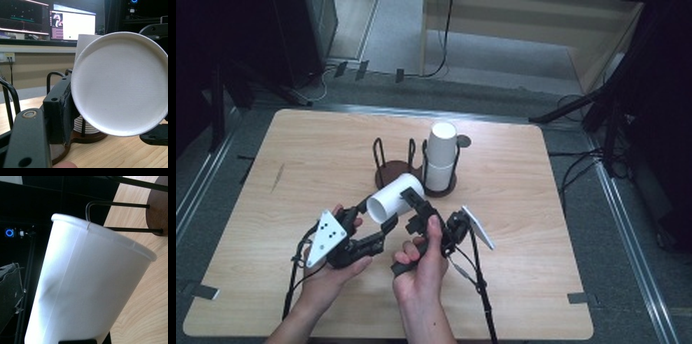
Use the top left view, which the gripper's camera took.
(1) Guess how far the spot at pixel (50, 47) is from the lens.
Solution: 1584mm
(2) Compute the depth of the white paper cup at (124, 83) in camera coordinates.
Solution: 88mm
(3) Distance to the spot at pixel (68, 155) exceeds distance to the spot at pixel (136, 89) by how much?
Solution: 176mm
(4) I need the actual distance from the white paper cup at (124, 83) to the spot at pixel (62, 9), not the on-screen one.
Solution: 2065mm
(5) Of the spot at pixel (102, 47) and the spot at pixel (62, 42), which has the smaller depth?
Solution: The spot at pixel (102, 47)
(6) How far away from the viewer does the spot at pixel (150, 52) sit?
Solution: 87mm
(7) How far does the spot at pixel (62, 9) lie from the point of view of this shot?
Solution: 1916mm
